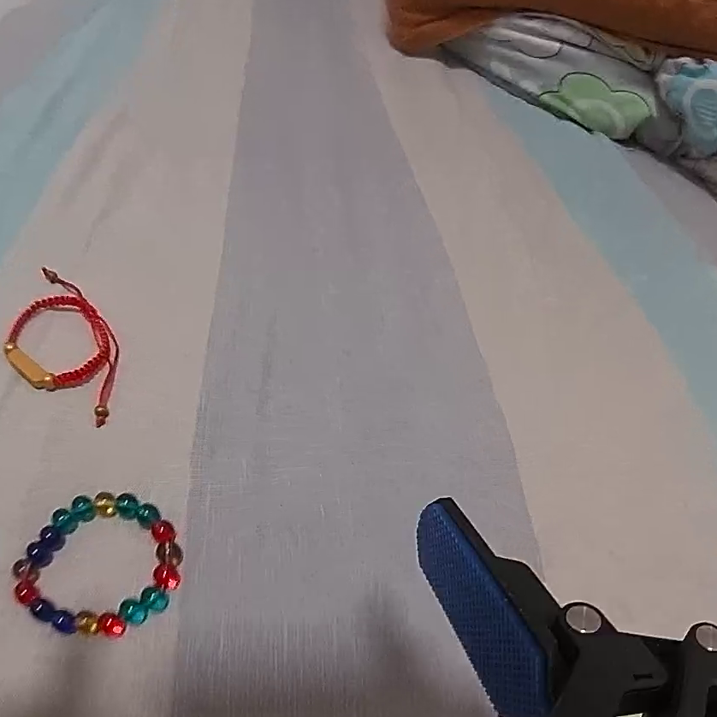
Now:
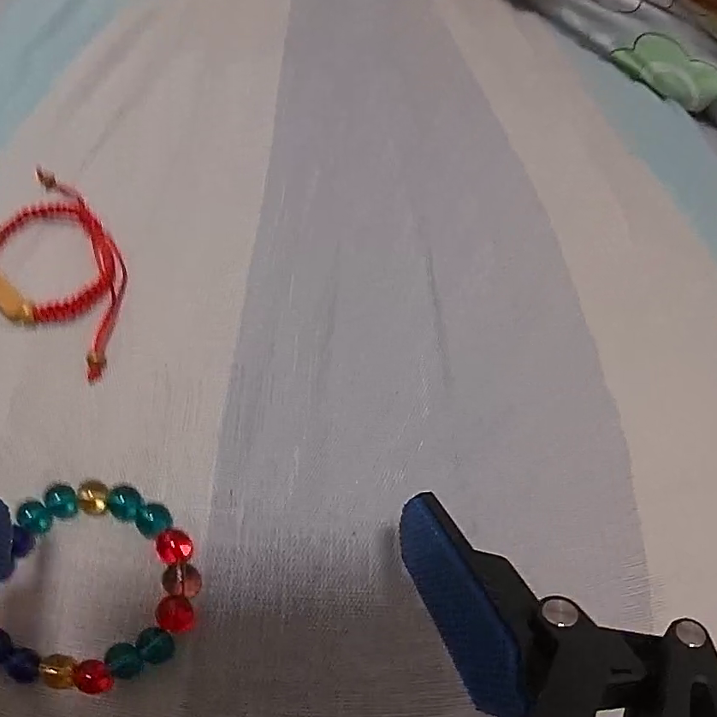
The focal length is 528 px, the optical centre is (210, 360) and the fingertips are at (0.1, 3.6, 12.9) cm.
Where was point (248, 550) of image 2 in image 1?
[215, 530]
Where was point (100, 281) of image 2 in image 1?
[99, 354]
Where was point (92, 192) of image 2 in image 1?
[87, 286]
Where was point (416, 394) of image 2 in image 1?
[331, 415]
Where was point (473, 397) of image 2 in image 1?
[375, 413]
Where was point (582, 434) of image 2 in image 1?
[467, 433]
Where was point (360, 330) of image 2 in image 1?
[290, 374]
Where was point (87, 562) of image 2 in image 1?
[103, 548]
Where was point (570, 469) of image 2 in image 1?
[455, 459]
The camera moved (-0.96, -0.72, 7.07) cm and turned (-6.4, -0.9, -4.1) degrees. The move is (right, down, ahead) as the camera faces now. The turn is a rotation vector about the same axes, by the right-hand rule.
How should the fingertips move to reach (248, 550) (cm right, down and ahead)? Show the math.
In image 1: (215, 530)
Lens distortion: small
Without the rotation = (215, 530) rotated by (6.4, 0.9, 4.1) degrees = (213, 467)
Parallax in y = 467 - 550 = -83 px
Pixels from centre = 467 - 360 = 107 px
Depth = (focal length * move down - pixels from centre * move ahead) / parallax = (528 * (-0.72) - 107 * 7.07) / (-83) = (-380.16 - 756.49) / (-83) = -1136.65 / (-83) = 13.7 cm
Right of the camera ~ 1.0 cm
Down from the camera ~ 5.2 cm
From the fingertips = (right, down, depth) - fingertips = (1.0, 5.2, 13.7) - (0.1, 3.6, 12.9) = (0.9, 1.6, 0.8) cm
Would the fingertips close on that exact spot? maybe
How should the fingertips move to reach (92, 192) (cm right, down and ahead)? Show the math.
In image 1: (87, 286)
Lens distortion: too large to triangulate
Depth ~ 22.9 cm
Right of the camera ~ -5.4 cm
Down from the camera ~ -7.7 cm
From the fingertips = (right, down, depth) - fingertips = (-5.4, -7.7, 22.9) - (0.1, 3.6, 12.9) = (-5.5, -11.3, 10.0) cm
Would the fingertips close on that exact spot? no
